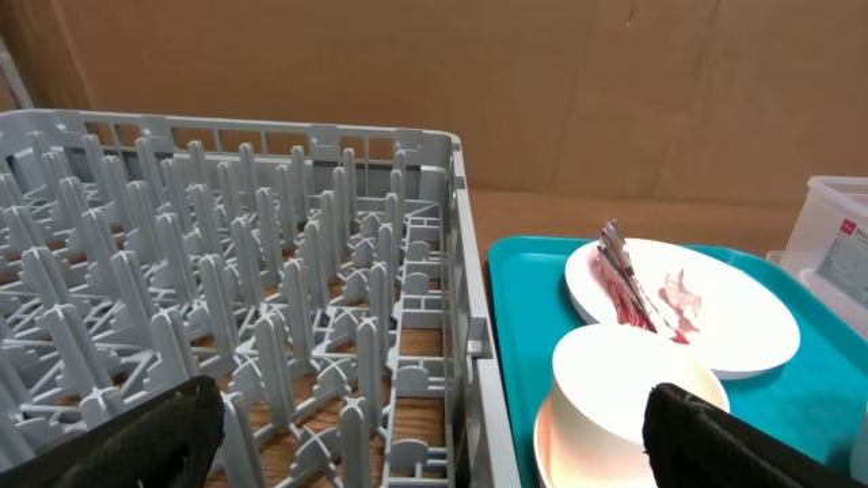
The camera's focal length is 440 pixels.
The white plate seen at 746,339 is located 366 mm from the end effector's fingertips.
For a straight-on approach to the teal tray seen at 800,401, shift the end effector 264 mm to the right and 167 mm down.
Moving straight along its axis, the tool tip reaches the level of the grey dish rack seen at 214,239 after 277 mm.
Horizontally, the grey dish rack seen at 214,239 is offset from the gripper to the left.
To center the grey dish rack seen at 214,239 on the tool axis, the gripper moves 193 mm to the left and 92 mm down.
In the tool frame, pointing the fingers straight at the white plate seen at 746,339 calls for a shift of 254 mm to the right and 153 mm down.
